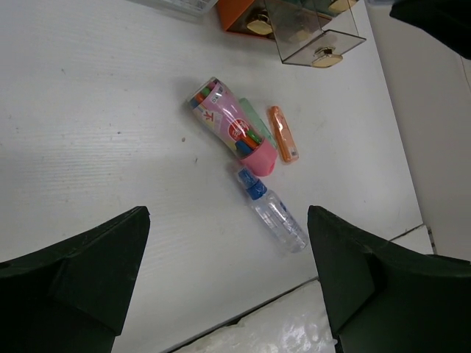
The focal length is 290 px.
For a two-finger grasp, how wide is the bottle @ (x=266, y=202)? (Unit: m) Just the number.
0.033
Tell me how far into the scene the bottle @ (x=266, y=202) sits, measured from the camera. (Unit: m) Just the number.
0.354
The bottle @ (x=266, y=202) length? (Unit: m) Just the number.
0.131
